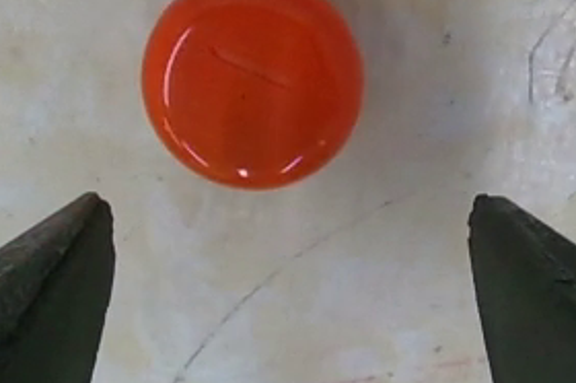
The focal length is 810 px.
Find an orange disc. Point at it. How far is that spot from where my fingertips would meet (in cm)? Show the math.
Where the fingertips would meet: at (298, 209), depth ~ 14.9 cm
Orange disc: at (252, 77), depth ~ 17.3 cm
Ahead = object depth - fingertip depth = 17.3 - 14.9 = 2.4 cm
Right of the fingertips ~ -1.1 cm
Down from the fingertips ~ -2.5 cm
Distance = sqrt(ahead**2 + right**2 + down**2) = sqrt(2.4**2 + (-1.1)**2 + (-2.5)**2) = 3.6 cm
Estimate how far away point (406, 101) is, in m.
0.191
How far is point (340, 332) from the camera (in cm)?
21.0
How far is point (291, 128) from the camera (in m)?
0.176
